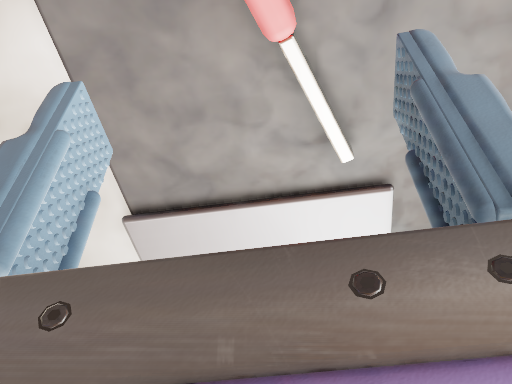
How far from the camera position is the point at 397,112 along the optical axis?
145 mm

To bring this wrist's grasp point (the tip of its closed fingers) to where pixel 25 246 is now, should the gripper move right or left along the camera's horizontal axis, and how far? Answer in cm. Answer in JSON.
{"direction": "left", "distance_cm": 4.7}

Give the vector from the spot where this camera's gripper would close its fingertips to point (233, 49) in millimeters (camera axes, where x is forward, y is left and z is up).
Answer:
(133, 9, 55)

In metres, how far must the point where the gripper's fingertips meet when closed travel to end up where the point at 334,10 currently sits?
0.147

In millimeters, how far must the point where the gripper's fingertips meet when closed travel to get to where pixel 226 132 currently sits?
173

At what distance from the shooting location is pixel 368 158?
0.339 m

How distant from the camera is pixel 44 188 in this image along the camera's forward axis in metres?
0.111

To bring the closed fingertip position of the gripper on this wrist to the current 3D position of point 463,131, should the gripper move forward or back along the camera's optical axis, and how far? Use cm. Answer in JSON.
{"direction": "back", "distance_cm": 5.2}

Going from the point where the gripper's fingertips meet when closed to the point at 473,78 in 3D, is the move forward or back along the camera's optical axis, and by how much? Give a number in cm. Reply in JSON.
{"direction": "back", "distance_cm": 3.9}

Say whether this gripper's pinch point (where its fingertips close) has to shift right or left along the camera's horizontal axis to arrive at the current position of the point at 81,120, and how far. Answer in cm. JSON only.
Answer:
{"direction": "left", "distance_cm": 4.7}

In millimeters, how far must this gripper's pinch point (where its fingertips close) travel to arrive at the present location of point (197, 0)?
140

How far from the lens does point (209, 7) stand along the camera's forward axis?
26.6 cm

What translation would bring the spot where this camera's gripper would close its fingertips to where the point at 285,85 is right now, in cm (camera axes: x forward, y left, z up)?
(14.9, -2.3, 3.7)

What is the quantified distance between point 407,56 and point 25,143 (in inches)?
4.05

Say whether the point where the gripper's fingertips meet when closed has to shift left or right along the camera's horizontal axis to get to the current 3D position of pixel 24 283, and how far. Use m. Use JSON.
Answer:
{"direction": "left", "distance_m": 0.031}

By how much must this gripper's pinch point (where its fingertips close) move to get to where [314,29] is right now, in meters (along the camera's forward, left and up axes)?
(0.125, -0.039, 0.065)

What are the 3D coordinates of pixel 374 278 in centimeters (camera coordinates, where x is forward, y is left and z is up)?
(6.2, -1.6, -1.1)

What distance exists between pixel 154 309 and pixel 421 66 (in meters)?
0.093

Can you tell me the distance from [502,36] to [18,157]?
0.276 metres

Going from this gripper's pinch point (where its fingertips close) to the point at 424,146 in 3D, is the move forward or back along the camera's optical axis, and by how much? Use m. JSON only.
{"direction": "back", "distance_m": 0.030}
